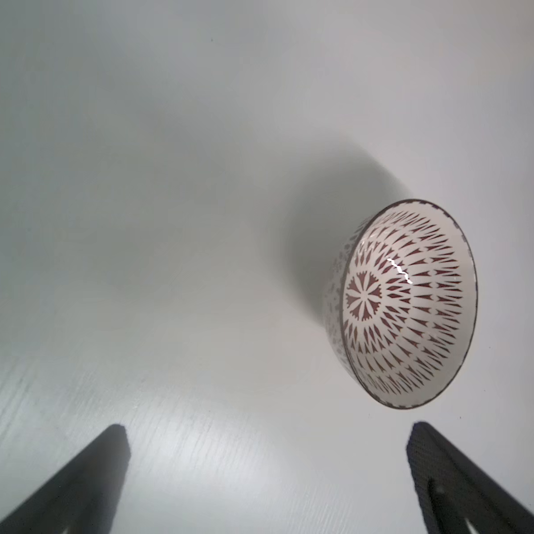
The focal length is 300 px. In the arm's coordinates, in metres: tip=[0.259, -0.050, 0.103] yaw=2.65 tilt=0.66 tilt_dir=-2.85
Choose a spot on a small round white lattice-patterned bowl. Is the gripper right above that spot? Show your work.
Small round white lattice-patterned bowl: pixel (399, 290)
Spot straight below the gripper: (192, 354)
Gap right in the image ≈ 0.151 m
Gap up in the image ≈ 0.030 m
Image right, in the arm's axes = (cos(yaw), sin(yaw)) = (cos(2.65), sin(2.65)) = (-0.882, 0.472)
Image up, in the arm's axes = (-sin(yaw), cos(yaw)) = (-0.472, -0.882)
Move = gap right × image right + gap up × image up = 0.151 × (-0.882, 0.472) + 0.030 × (-0.472, -0.882) = (-0.147, 0.045) m
Target = tip + move = (0.259, -0.050) + (-0.147, 0.045) = (0.112, -0.005) m
Distance to move = √((-0.147)² + 0.045²) = 0.154 m
Lined up (within 0.02 m)? 0.154 ≥ 0.02, so no
